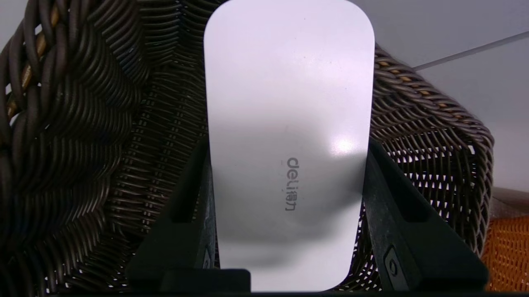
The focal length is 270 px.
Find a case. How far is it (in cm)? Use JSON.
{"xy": [289, 103], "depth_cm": 9.4}
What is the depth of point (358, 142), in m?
0.100
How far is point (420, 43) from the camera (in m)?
0.153
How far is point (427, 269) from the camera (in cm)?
6.2
